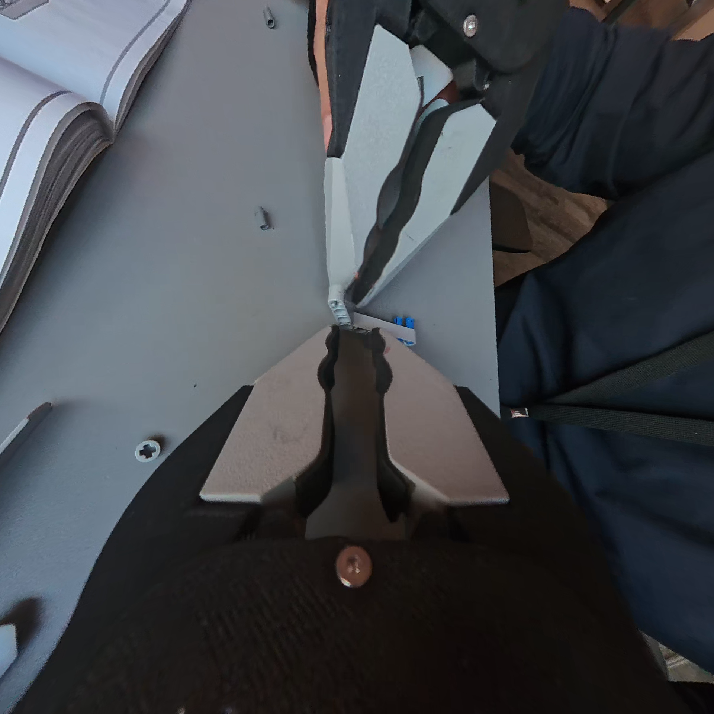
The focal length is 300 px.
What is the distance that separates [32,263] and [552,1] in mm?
211

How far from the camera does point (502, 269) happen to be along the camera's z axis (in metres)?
1.324

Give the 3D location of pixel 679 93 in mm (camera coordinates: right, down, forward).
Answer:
(261, -214, 243)

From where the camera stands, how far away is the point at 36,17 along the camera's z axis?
12.1 centimetres

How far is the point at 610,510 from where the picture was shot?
0.219m

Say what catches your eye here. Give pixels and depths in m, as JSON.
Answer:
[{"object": "grey table", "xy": [162, 293], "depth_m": 0.125}, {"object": "open instruction booklet", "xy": [50, 116], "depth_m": 0.097}, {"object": "small grey bush", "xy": [148, 450], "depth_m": 0.109}, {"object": "bent grey lego beam", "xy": [342, 307], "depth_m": 0.146}]

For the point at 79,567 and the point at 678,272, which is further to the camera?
the point at 678,272

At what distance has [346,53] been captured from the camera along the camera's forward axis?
101 millimetres

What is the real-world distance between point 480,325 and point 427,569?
18.8 centimetres

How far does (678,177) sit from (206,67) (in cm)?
34.1

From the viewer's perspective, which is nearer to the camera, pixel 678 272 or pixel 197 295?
pixel 197 295

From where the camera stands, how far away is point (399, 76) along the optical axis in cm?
11.0

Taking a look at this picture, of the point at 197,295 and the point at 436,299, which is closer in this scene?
the point at 197,295

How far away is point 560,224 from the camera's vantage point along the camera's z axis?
6.252ft

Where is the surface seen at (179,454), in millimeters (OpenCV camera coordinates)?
(-43, 24, 73)

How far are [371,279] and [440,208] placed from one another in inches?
1.81

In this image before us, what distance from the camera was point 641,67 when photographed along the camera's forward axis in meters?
0.252

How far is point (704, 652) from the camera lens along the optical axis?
19.2cm
